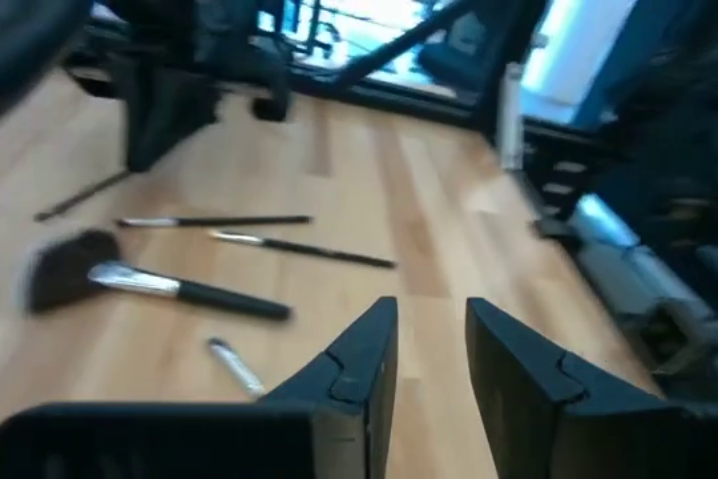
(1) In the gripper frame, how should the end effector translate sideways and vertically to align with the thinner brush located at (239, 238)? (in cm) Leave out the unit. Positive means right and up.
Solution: -12.7, -5.1
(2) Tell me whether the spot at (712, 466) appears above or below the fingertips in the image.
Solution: below
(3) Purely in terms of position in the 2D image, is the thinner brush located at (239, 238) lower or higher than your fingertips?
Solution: higher
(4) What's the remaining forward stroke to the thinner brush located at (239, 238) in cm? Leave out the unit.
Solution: 20.7
